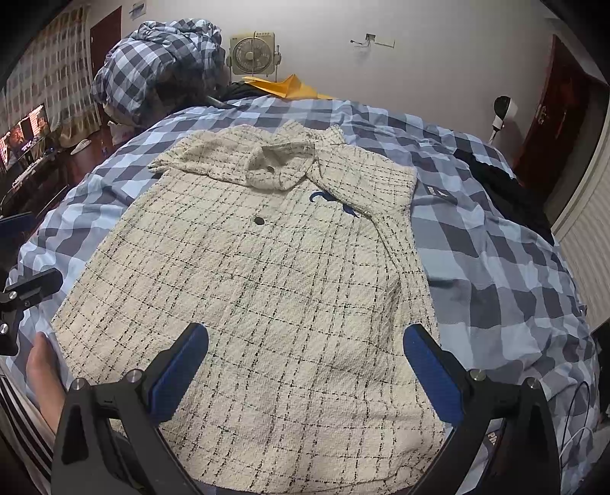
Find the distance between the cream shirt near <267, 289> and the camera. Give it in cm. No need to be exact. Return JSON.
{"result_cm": 27}
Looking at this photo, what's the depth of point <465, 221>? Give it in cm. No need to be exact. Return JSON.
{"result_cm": 41}
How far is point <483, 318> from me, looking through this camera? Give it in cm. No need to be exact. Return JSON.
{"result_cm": 27}
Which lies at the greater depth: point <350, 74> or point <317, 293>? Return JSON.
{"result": "point <350, 74>"}
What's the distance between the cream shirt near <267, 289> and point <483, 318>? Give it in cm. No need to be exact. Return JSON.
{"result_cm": 32}
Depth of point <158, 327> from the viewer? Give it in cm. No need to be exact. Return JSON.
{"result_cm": 23}
